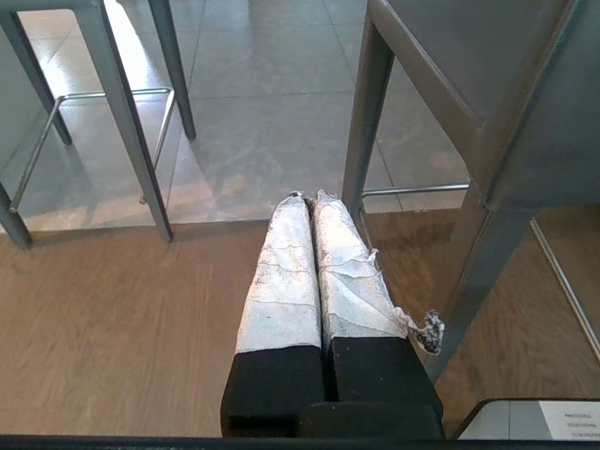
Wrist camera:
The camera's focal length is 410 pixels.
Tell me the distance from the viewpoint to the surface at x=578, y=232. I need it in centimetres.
101.0
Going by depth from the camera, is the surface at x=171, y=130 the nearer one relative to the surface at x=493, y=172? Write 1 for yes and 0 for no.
0
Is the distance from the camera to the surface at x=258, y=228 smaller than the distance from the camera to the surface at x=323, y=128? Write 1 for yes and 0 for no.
1
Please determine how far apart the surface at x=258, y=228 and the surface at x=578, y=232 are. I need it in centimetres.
77.3
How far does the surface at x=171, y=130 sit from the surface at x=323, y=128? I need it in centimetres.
49.2
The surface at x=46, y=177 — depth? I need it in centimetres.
112.3
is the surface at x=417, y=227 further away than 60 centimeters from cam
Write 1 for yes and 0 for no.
1
